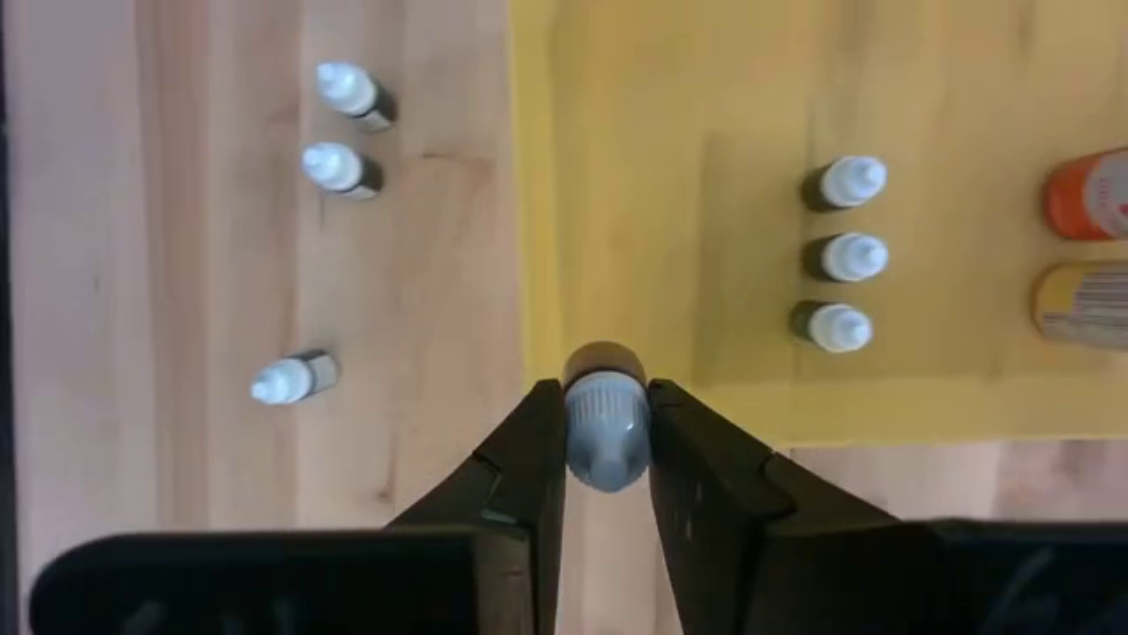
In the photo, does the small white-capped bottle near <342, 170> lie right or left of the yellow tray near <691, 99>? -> Left.
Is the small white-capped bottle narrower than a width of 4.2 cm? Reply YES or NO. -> YES.
